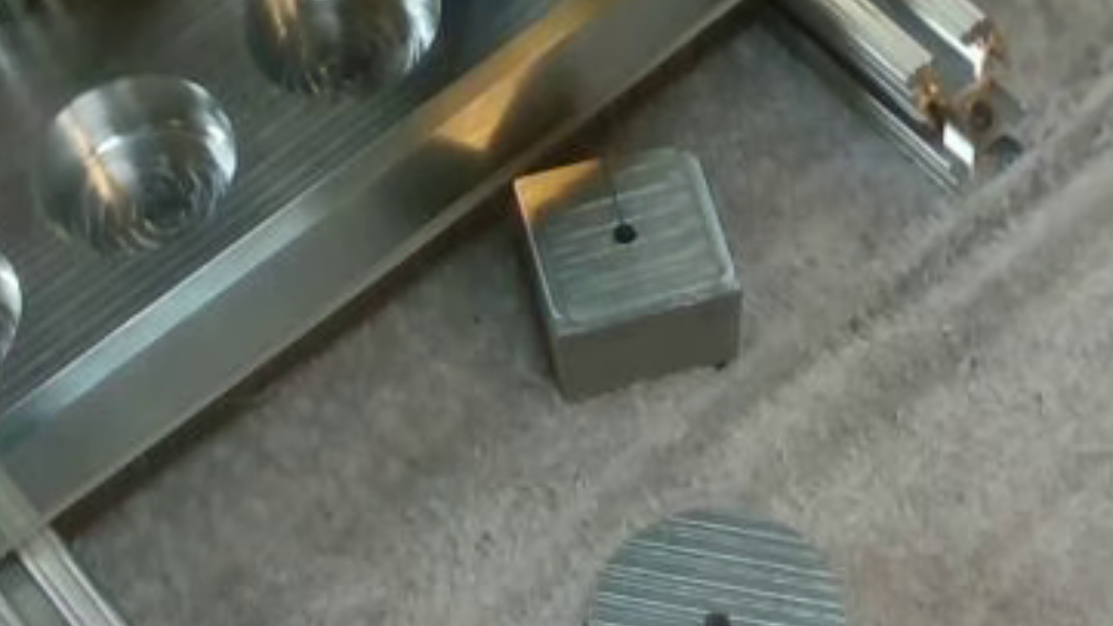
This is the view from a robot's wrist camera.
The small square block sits fifteen inches from the camera.
